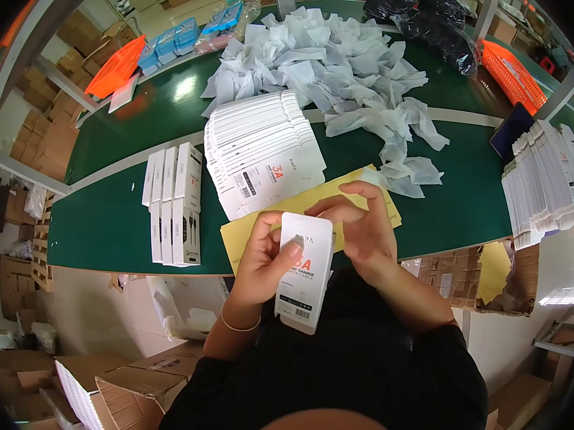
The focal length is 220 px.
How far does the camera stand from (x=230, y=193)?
398 mm

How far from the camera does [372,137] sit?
407mm

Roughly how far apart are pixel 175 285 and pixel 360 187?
116.2 cm

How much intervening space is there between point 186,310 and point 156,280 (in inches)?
9.21

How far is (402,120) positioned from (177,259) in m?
0.483

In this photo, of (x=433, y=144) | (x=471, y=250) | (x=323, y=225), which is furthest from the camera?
(x=471, y=250)

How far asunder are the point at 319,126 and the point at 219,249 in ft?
1.078

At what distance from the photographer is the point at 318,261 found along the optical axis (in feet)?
0.781

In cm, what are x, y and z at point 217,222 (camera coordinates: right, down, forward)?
(-13.5, 1.3, 41.4)

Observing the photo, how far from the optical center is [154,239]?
365 millimetres

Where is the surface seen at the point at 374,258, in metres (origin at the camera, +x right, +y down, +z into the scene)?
(0.089, 0.044, 0.208)

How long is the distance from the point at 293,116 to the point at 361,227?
0.250 meters

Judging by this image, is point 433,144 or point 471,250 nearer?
point 433,144

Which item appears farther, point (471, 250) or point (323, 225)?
point (471, 250)

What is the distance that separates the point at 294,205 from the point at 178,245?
22.4cm

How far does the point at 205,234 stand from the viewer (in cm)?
42.2

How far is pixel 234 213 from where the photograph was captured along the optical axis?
1.341 ft

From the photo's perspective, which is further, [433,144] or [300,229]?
[433,144]

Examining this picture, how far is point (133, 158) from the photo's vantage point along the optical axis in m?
0.488

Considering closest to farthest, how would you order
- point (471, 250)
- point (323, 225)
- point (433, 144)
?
point (323, 225) → point (433, 144) → point (471, 250)

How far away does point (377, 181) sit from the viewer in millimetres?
367

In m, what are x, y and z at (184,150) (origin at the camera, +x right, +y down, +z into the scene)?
(-0.209, -0.134, 0.401)

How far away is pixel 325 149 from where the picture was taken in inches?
16.75
